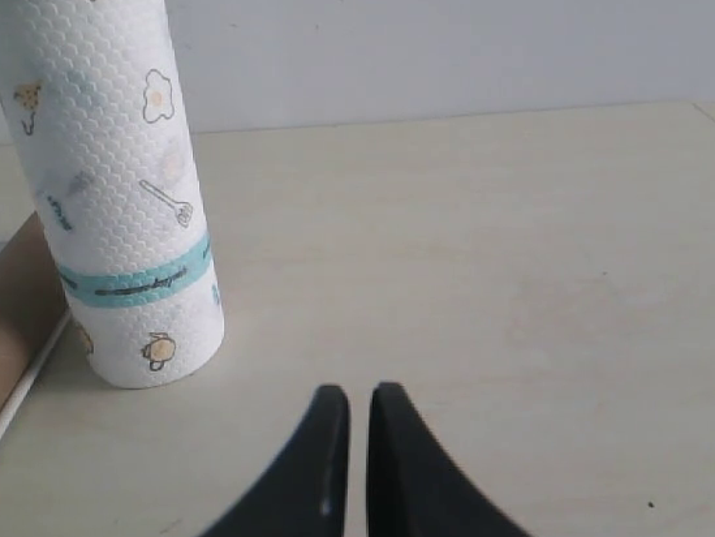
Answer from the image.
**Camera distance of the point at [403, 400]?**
Close to 108 mm.

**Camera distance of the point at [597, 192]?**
Close to 528 mm.

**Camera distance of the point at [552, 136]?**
Close to 622 mm.

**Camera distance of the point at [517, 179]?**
Close to 555 mm.

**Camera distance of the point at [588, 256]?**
Close to 455 mm.

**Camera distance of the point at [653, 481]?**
Close to 305 mm.

